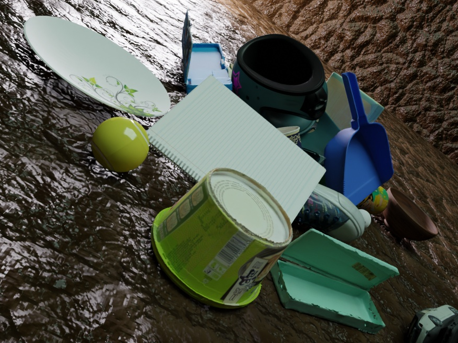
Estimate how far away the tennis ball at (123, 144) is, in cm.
56.9
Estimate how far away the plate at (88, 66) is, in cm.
72.1
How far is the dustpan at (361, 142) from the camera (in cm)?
92.7
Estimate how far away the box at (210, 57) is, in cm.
100.7
